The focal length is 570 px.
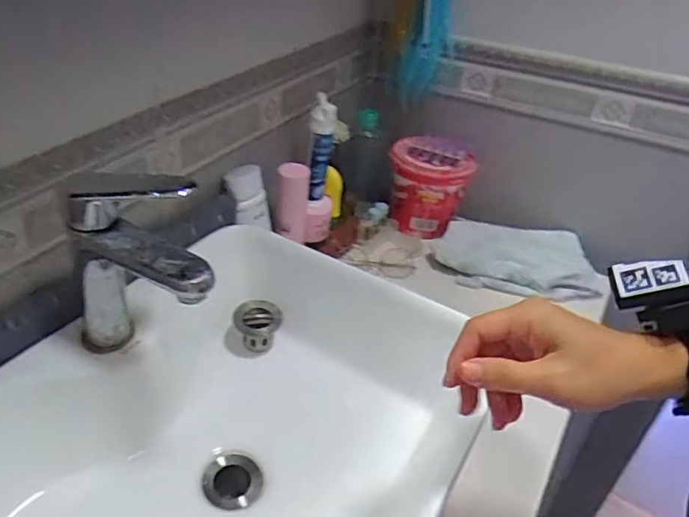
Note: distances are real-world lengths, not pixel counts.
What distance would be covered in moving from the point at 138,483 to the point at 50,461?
86 mm

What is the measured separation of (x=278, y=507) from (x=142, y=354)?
0.667ft

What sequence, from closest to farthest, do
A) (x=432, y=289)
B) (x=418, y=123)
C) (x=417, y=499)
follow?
1. (x=417, y=499)
2. (x=432, y=289)
3. (x=418, y=123)

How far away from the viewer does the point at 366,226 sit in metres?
0.903

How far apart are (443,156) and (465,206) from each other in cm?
12.1

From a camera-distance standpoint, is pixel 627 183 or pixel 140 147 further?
pixel 627 183

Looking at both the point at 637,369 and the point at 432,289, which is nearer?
the point at 637,369

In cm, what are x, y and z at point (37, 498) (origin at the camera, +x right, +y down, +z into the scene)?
(-26.8, 20.9, 47.7)

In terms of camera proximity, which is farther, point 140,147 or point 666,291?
point 140,147

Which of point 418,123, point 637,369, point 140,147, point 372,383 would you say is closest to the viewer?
point 637,369

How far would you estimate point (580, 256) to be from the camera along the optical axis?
91.0 centimetres

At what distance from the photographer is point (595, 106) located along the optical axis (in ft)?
2.748

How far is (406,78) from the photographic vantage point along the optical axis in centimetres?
91.8

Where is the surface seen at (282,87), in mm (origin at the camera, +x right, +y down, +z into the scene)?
(-85, -232, 768)

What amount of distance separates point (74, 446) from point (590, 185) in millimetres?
802

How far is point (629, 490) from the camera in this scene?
132.0 cm

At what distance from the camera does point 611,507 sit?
131.2cm

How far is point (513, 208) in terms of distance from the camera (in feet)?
3.210

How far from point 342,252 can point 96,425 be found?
17.74 inches

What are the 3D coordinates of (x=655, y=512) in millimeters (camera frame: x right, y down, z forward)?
(679, 558, 1304)

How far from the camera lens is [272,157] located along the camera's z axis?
0.774 metres

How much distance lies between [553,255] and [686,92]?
0.898ft

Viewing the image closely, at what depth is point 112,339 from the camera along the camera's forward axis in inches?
20.20
